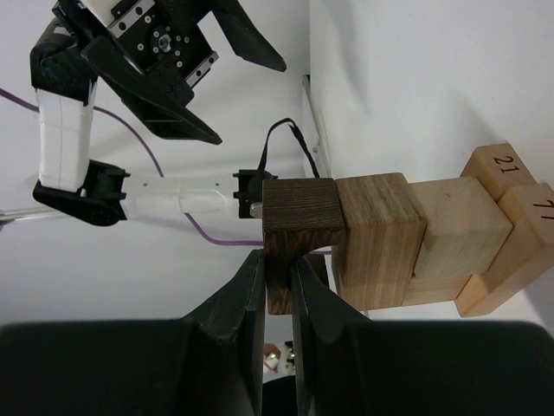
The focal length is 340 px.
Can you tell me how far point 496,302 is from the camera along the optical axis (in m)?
0.15

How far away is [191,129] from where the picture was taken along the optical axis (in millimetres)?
310

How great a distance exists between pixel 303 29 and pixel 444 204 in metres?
0.73

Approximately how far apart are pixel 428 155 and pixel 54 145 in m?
0.47

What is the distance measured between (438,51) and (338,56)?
0.891 feet

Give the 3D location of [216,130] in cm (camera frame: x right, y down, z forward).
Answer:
(-18.0, -22.1, 92.0)

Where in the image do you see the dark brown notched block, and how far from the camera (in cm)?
(299, 217), 12.4 cm

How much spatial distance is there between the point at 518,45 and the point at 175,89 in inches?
11.53

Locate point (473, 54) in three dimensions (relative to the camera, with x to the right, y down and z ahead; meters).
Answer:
(0.088, -0.073, 0.156)

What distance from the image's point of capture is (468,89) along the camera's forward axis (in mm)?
162

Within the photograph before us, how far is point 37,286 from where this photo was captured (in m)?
1.42

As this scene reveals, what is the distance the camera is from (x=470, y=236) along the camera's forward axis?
12.2 cm

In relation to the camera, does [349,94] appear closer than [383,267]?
No

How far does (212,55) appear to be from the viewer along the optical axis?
1.152 ft

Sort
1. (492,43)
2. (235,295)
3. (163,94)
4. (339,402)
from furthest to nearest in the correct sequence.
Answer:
(163,94), (492,43), (235,295), (339,402)

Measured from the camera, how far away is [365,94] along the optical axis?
333mm

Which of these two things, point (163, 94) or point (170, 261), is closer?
point (163, 94)

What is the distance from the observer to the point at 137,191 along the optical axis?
56.3 cm
